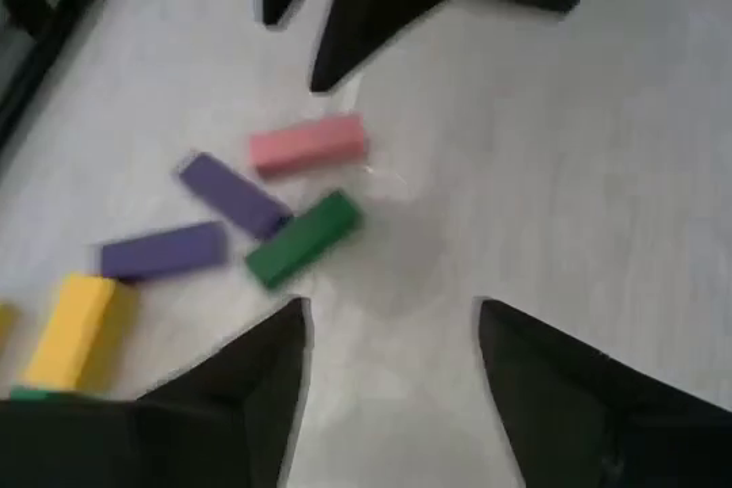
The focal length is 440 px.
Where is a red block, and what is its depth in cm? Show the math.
Position in the image: (321, 143)
Endpoints: (251, 156), (364, 135)
Apparent span = sqrt((364 - 251)^2 + (156 - 135)^2) = 115 px
Real span: about 7.5 cm
Distance = focal length * real span / apparent span = 440 * 7.5 / 115 = 28.7 cm
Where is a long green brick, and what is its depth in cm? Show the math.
Position in the image: (309, 235)
Endpoints: (256, 277), (352, 202)
Apparent span = sqrt((352 - 256)^2 + (277 - 202)^2) = 122 px
Real span: about 7.3 cm
Distance = focal length * real span / apparent span = 440 * 7.3 / 122 = 26.3 cm
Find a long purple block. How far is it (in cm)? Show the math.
Position in the image: (225, 190)
Endpoints: (222, 213), (246, 179)
Apparent span = sqrt((246 - 222)^2 + (213 - 179)^2) = 42 px
Real span: about 2.7 cm
Distance = focal length * real span / apparent span = 440 * 2.7 / 42 = 28.3 cm
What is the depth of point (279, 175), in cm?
29.6
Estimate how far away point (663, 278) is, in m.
0.254
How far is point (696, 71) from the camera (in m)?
0.307
